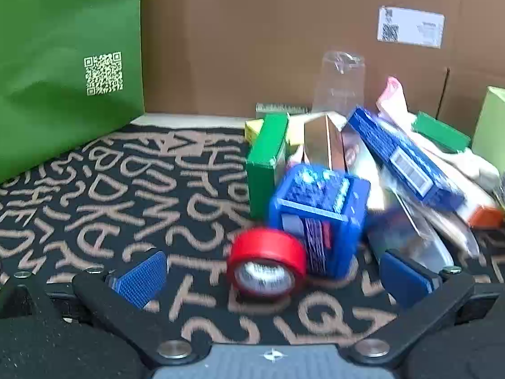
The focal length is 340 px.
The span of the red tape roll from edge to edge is 4.5 cm.
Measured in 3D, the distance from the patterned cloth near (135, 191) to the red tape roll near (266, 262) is 15.6 cm.
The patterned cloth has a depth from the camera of 27.6 cm.
